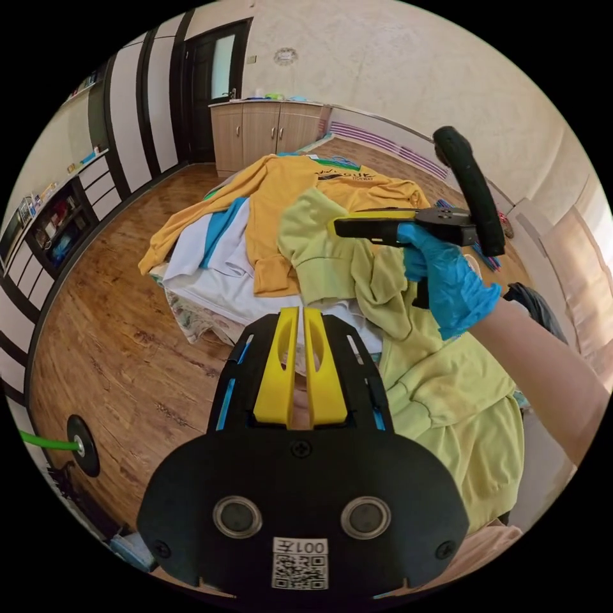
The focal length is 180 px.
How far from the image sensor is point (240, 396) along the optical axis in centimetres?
6.6

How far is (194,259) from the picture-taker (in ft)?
1.03

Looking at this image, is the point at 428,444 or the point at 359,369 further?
the point at 428,444

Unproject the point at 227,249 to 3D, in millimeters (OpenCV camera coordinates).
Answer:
(-175, -127, 346)

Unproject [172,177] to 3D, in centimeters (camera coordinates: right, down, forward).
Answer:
(-214.9, -206.4, 183.6)

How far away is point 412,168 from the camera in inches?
51.89

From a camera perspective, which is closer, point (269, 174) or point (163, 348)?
point (269, 174)

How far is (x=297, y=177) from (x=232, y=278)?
41.5 cm

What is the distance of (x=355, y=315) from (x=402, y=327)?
0.300 ft

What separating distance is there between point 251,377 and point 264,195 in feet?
1.48

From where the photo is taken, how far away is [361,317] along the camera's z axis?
1.098 ft

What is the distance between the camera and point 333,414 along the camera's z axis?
6.2 cm

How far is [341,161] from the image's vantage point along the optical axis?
69.1 cm

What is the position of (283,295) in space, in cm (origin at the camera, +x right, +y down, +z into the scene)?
(-5.0, -2.8, 33.8)

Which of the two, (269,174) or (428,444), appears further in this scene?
(269,174)

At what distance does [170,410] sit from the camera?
685 mm

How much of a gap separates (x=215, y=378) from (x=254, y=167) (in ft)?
3.05

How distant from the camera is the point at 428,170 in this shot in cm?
139.6

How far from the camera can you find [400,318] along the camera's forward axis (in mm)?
298

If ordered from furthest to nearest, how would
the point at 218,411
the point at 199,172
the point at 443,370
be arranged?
1. the point at 199,172
2. the point at 443,370
3. the point at 218,411

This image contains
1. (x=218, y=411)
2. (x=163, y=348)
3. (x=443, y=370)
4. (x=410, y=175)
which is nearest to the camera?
(x=218, y=411)

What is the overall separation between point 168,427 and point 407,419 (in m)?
1.09

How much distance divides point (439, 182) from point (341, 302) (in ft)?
7.10
